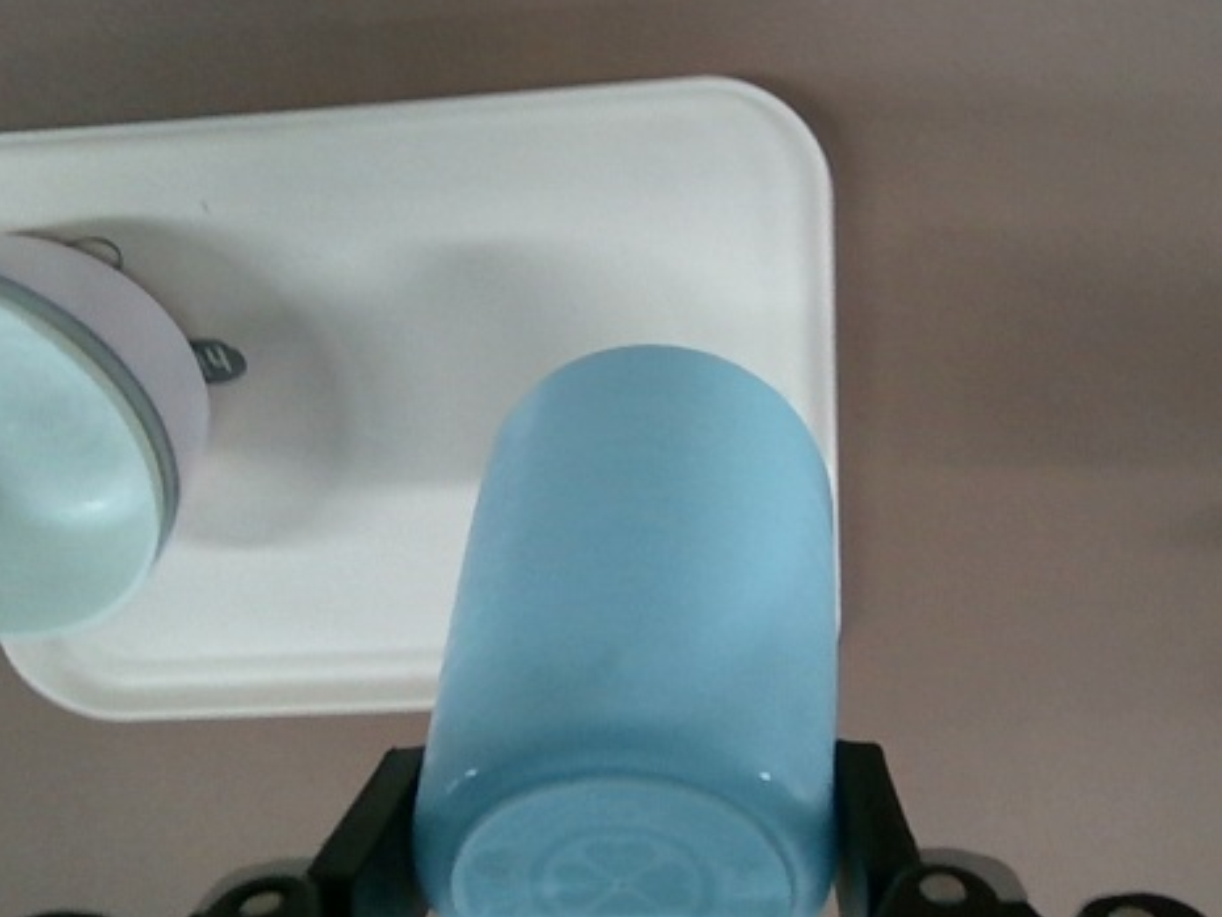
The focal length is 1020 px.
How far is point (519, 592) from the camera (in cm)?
14.4
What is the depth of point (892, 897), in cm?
11.1
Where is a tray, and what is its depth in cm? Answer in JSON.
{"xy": [403, 261], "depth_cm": 30.9}
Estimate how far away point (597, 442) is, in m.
0.167
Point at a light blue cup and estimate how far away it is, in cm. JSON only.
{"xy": [629, 842], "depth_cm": 12.5}
